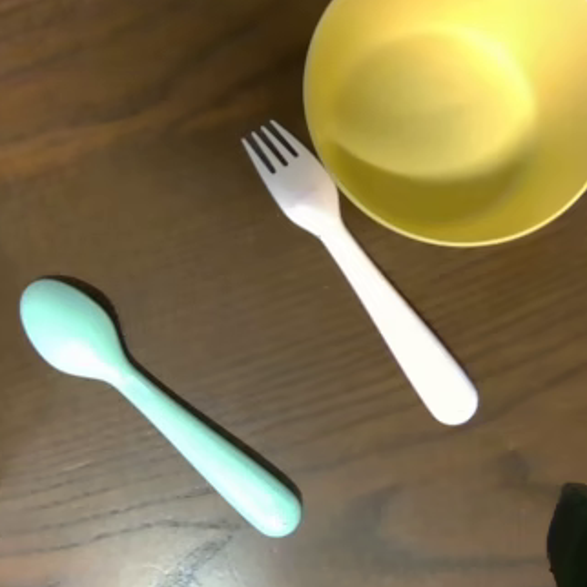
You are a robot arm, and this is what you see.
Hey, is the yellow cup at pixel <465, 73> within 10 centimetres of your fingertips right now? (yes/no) No
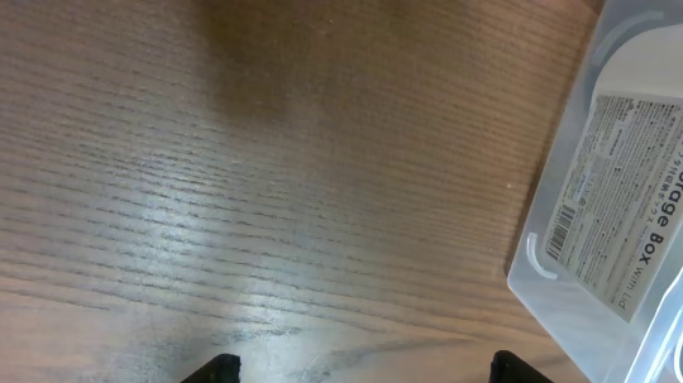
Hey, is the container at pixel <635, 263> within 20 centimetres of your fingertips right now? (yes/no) Yes
